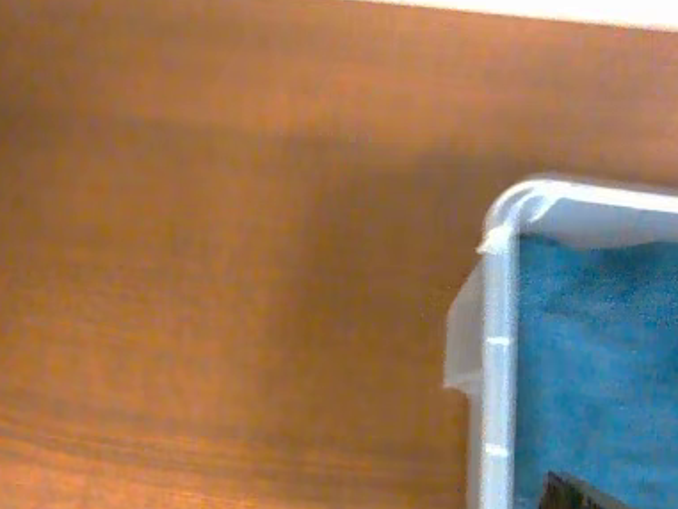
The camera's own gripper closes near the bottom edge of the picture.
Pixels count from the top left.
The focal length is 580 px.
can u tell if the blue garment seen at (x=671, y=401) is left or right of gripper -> Right
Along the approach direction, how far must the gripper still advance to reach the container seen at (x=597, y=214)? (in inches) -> 8.3 inches
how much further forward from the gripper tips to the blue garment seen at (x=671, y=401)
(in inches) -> 6.2 inches
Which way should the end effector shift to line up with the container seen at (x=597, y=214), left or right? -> Right
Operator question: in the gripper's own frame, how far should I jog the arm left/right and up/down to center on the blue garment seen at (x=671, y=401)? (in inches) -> Right 7.8 inches, down 3.6 inches
